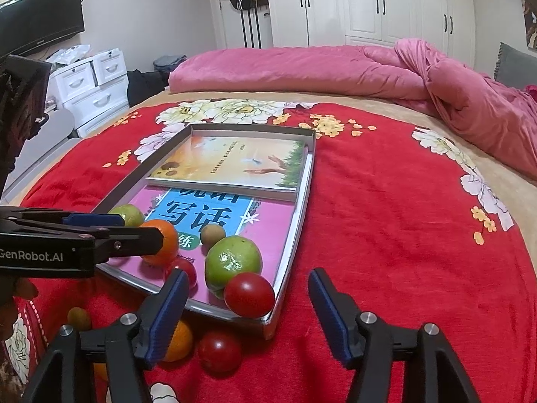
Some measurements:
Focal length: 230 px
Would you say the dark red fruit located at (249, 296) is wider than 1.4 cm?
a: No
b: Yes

b: Yes

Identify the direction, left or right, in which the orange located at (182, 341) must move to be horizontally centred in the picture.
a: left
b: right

b: right

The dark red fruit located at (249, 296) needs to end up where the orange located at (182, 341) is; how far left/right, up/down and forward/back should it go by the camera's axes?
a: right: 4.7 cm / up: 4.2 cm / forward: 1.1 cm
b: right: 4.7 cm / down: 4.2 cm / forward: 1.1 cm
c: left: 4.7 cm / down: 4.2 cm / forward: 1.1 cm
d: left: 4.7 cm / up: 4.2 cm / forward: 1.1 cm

c: left: 4.7 cm / down: 4.2 cm / forward: 1.1 cm

